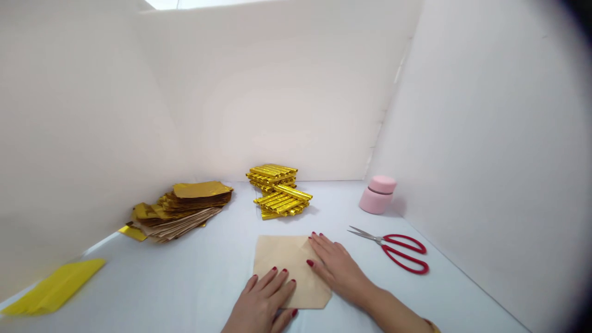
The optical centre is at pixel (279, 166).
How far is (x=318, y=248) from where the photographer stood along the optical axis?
0.33 meters

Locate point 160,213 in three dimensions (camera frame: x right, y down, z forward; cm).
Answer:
(-35.2, 18.5, 42.8)

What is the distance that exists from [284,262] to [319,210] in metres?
0.24

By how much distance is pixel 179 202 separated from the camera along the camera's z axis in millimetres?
460

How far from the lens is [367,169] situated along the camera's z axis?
0.70 metres

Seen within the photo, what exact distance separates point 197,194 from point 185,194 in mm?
36

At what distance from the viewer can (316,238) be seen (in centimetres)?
35.5

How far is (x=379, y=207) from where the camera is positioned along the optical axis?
468 mm

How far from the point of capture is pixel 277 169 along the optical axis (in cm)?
57.9

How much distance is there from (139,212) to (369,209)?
706 mm

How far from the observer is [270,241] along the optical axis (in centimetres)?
36.2

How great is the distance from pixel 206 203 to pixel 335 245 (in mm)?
413

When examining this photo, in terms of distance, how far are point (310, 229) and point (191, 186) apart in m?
0.46

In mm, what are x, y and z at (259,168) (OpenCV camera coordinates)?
(-80, 12, 594)

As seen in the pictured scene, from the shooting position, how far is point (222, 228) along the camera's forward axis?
415 mm

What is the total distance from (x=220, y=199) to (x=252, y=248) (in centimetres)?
24.7

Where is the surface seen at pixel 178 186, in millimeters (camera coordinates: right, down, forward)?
(-371, 99, 536)

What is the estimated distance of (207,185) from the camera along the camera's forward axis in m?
0.58
